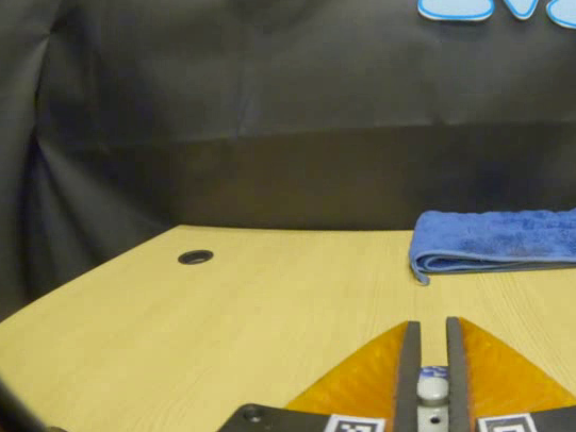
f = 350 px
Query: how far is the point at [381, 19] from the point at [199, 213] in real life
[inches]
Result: 19.7 inches.
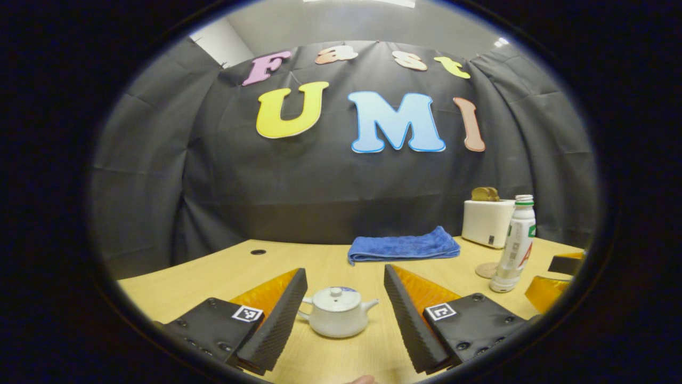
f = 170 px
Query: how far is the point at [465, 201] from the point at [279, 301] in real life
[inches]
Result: 26.9 inches.
